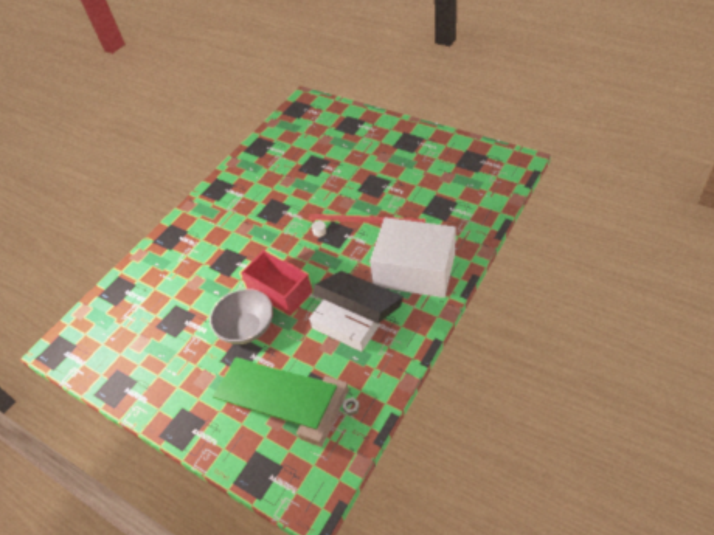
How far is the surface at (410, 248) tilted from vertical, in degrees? 90
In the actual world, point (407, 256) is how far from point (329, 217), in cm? 26.4
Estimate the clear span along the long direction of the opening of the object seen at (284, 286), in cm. 11.3
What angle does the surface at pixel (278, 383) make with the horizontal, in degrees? 8
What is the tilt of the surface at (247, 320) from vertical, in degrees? 88
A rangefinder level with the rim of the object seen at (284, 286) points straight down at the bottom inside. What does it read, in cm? 5.7
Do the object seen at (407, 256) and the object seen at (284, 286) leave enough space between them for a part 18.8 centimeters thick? No.
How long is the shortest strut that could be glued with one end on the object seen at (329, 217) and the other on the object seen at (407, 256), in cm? 6.0
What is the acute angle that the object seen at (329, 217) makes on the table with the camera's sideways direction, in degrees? 9
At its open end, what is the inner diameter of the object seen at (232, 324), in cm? 11.7
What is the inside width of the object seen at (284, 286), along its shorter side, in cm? 6.3
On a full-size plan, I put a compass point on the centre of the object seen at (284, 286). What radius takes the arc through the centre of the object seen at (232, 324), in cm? 10.2
